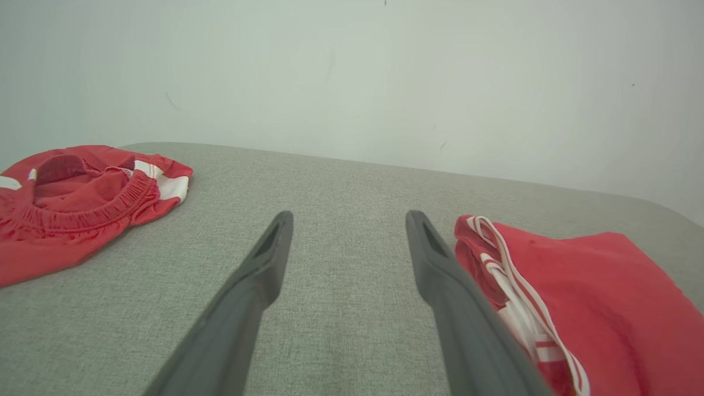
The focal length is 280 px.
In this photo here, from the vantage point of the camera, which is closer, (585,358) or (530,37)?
(585,358)

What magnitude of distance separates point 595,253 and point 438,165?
0.43 metres

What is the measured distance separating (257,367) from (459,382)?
0.14 m

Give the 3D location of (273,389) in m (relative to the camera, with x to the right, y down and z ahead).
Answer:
(-0.046, 0.112, 0.155)

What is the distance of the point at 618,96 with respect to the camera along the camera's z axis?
23.38 inches

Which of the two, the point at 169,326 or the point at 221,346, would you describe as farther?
the point at 169,326

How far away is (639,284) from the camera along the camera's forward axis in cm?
21.4

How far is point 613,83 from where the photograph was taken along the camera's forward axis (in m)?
0.58

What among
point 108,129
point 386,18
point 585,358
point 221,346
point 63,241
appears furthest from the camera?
point 108,129

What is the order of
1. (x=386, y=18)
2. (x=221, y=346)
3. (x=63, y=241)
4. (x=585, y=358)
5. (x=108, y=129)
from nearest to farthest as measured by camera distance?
(x=221, y=346)
(x=585, y=358)
(x=63, y=241)
(x=386, y=18)
(x=108, y=129)

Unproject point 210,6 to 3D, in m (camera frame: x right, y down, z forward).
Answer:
(-0.249, -0.339, 0.494)

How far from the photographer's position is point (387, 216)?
0.31 meters

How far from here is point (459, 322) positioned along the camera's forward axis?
0.211 ft

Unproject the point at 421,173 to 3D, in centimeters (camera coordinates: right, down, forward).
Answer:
(11.0, -3.9, 44.7)

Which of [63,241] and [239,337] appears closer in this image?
[239,337]

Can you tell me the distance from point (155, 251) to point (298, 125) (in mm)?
424

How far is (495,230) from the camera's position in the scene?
228 millimetres

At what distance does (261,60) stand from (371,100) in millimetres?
224

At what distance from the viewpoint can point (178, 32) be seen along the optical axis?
19.98 inches

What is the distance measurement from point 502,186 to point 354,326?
1.174ft

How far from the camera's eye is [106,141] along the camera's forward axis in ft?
1.93

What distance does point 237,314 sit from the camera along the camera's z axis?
6.6 centimetres
